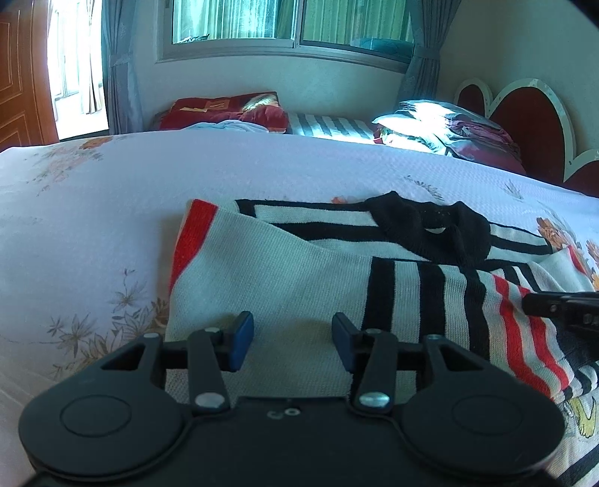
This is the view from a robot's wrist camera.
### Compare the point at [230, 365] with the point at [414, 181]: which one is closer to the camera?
point at [230, 365]

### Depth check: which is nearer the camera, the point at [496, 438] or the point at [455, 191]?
point at [496, 438]

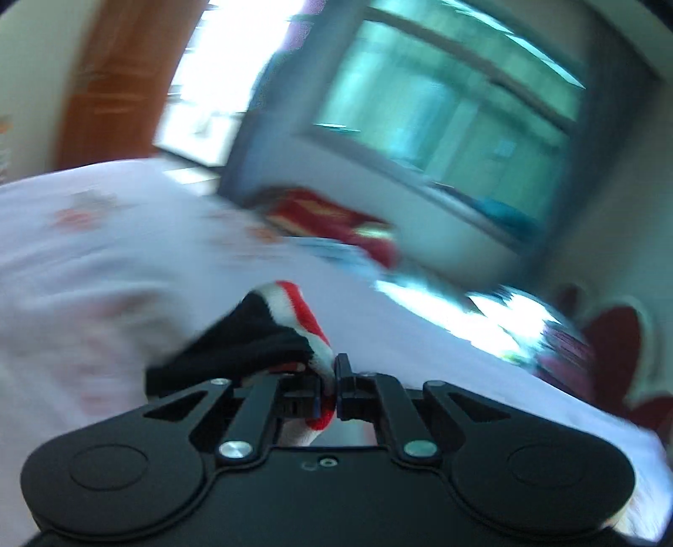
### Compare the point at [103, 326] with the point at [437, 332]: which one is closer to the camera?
point at [103, 326]

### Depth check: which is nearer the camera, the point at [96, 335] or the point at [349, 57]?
point at [96, 335]

